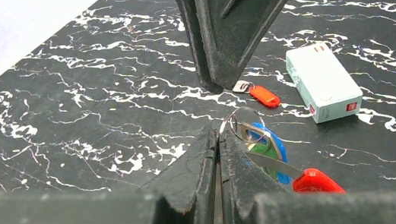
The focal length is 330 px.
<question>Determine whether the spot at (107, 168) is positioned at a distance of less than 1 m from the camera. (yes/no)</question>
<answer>yes</answer>
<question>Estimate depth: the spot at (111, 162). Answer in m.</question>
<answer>0.418</answer>
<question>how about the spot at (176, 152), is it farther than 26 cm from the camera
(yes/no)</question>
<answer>yes</answer>
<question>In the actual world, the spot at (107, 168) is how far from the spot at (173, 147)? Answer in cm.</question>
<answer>8.4</answer>
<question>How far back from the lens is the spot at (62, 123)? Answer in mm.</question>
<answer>494</answer>
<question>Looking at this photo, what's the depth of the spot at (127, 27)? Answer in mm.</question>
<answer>655</answer>
